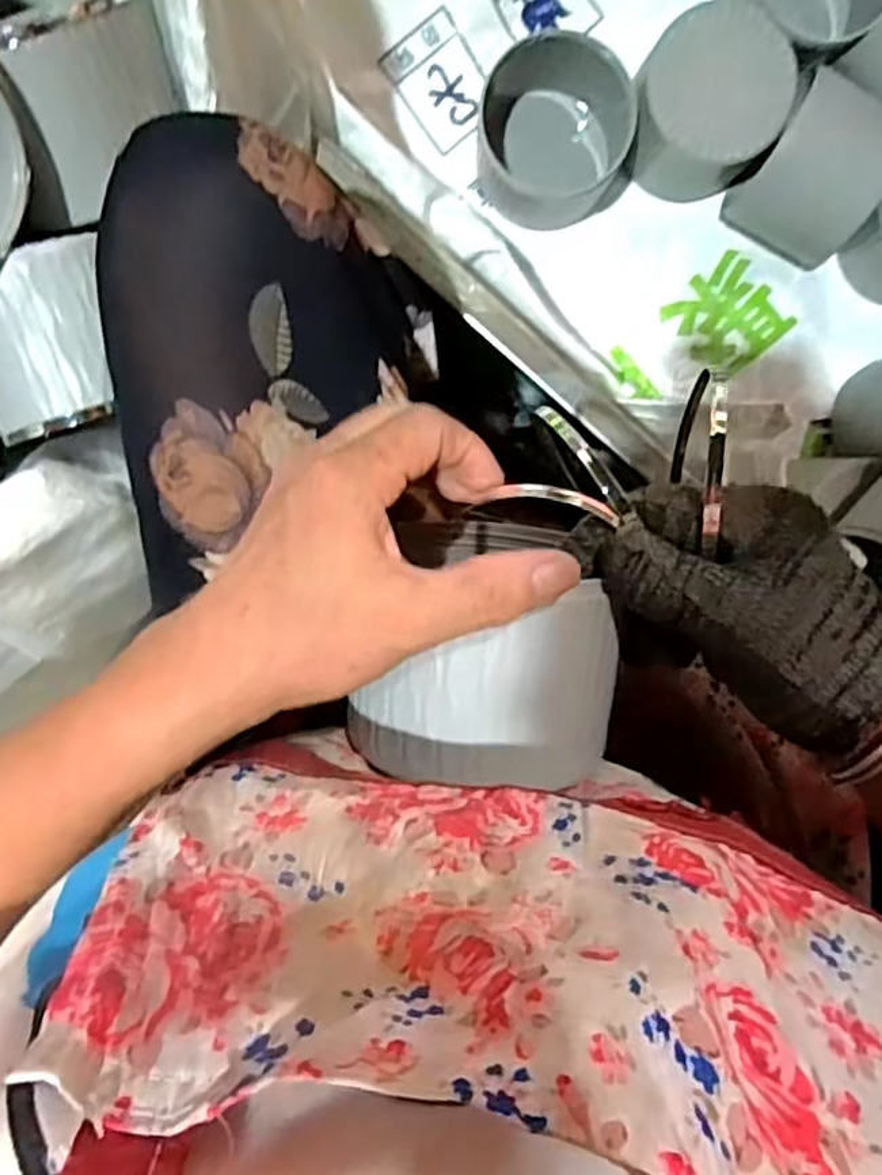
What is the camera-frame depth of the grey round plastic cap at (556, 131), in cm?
59.1
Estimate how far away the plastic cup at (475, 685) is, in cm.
32.4
